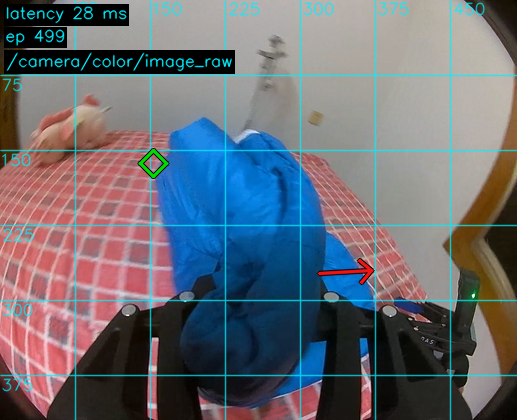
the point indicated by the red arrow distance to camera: 0.443 m
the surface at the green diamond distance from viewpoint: 0.508 m
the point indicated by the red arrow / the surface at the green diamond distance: 0.671 m
